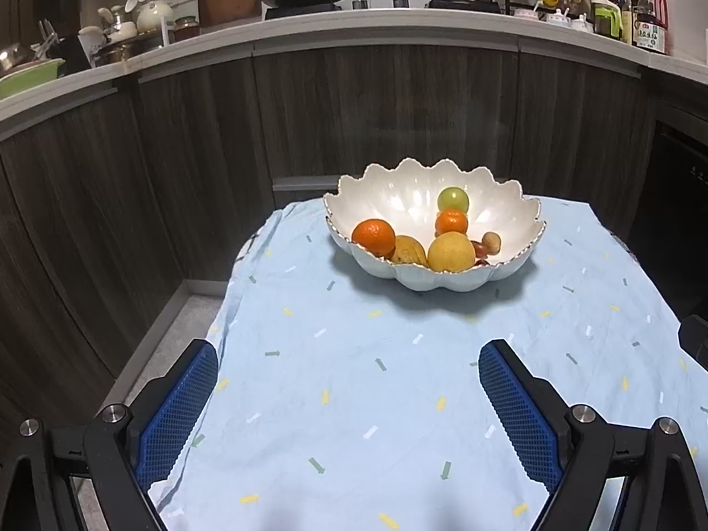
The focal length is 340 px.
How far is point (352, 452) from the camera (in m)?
0.227
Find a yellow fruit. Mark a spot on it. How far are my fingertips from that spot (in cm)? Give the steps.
Where the fingertips would meet: pixel (347, 337), depth: about 13.1 cm
Yellow fruit: pixel (452, 252), depth: about 35.3 cm
Ahead = object depth - fingertip depth = 35.3 - 13.1 = 22.2 cm
Right of the fingertips: about 11.1 cm
Down from the fingertips: about -3.0 cm
Total distance = sqrt(ahead^2 + right^2 + down^2) = sqrt(22.2^2 + 11.1^2 + (-3.0)^2) = 25.0 cm
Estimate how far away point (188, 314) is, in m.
1.053
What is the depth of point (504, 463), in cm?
20.3
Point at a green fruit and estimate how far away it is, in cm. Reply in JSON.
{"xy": [452, 197], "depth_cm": 47.2}
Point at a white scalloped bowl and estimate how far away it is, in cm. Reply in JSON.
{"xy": [400, 197], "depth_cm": 52.7}
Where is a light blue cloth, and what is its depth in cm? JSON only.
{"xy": [422, 502], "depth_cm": 18.7}
